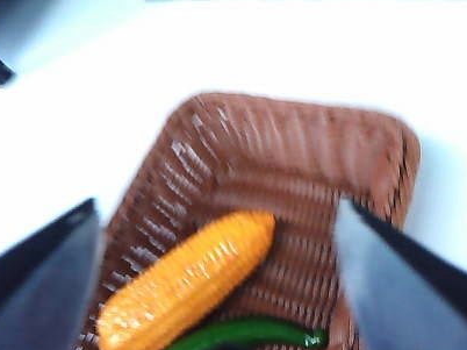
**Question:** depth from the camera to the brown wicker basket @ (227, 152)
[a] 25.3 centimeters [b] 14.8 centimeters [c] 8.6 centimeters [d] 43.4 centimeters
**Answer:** [d] 43.4 centimeters

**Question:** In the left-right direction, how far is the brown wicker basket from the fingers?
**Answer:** right 0.6 centimeters

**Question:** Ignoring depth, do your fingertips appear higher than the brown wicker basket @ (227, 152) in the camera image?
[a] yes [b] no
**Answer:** [b] no

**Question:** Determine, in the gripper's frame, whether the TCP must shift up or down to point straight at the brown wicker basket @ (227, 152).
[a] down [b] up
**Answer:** [a] down

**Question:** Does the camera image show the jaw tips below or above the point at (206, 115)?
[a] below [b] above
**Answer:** [a] below

